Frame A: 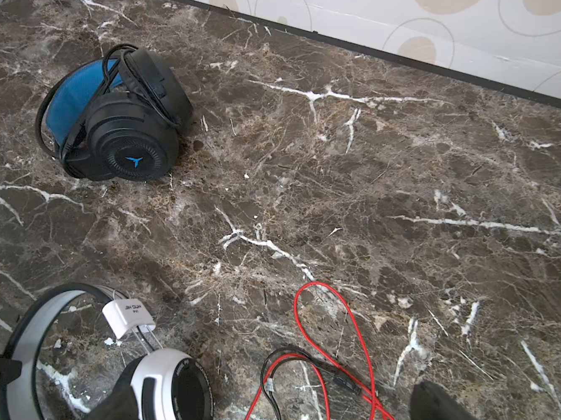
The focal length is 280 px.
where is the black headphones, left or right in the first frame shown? left
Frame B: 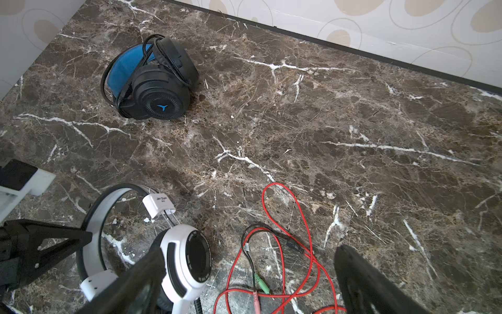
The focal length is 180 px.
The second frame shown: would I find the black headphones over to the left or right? left
